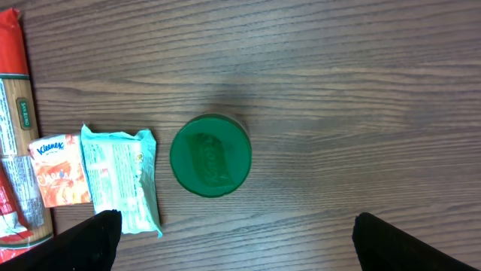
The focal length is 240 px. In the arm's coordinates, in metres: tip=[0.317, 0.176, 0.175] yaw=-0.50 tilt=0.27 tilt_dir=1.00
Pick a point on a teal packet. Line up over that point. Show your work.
Teal packet: at (119, 153)
Going straight down, the gripper lands at: (236, 158)
Offset right in the picture ≈ -0.120 m
Offset up in the picture ≈ -0.012 m, after correcting for the viewing angle (in raw pixels, the point is above the landing spot)
Picture right, in the arm's axes = (cos(yaw), sin(yaw)) = (cos(-0.50), sin(-0.50)) = (0.878, -0.479)
Picture up, in the arm's axes = (-sin(yaw), cos(yaw)) = (0.479, 0.878)
Move = offset right × picture right + offset up × picture up = -0.120 × (0.878, -0.479) + (-0.012) × (0.479, 0.878) = (-0.111, 0.047) m
New position = tip + move = (0.317, 0.176) + (-0.111, 0.047) = (0.206, 0.223) m
Length of the move = √((-0.111)² + 0.047²) = 0.121 m
Lined up before the move (within 0.02 m)? 0.121 ≥ 0.02, so no
